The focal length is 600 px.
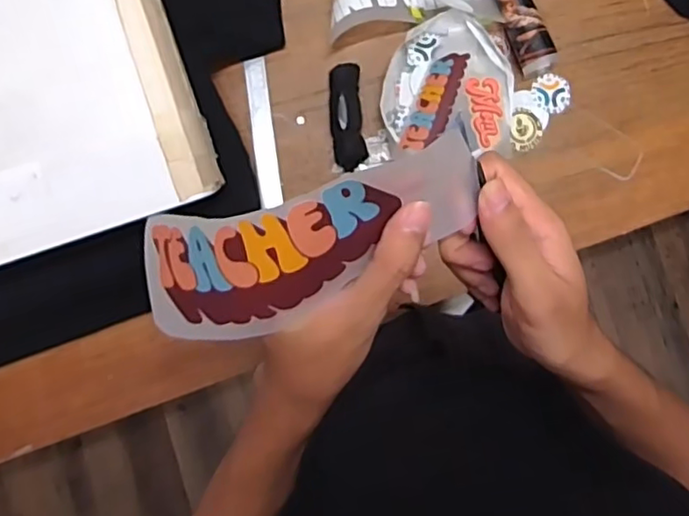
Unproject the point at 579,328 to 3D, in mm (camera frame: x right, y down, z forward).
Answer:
(120, 36, 299)

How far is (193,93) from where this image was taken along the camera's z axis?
0.630 metres

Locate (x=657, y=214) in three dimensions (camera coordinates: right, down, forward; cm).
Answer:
(43.4, -5.9, 77.6)

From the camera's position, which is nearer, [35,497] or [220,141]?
[220,141]

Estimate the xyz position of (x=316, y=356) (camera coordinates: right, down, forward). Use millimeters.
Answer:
(-11, 44, 295)

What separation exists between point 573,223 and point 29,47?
660 mm

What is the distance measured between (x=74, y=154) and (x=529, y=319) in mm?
488

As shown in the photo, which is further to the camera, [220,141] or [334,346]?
[220,141]

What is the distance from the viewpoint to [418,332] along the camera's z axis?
0.606 m

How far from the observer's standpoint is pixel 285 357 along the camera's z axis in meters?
0.297

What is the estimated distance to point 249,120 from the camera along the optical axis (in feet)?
2.524

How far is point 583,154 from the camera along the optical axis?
0.768 m

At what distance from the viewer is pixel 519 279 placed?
28.2cm

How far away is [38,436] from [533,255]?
2.244ft

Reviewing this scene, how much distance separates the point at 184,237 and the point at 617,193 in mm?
668

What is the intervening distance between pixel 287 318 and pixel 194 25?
51.0cm

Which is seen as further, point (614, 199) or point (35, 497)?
point (35, 497)

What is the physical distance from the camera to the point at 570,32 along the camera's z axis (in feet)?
2.491

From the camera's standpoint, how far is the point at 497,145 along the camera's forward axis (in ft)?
2.371

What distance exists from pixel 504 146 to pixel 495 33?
6.42 inches

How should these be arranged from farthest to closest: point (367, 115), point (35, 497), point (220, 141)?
1. point (35, 497)
2. point (367, 115)
3. point (220, 141)

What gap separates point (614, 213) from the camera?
2.562ft

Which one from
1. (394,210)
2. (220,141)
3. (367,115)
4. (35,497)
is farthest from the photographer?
(35,497)
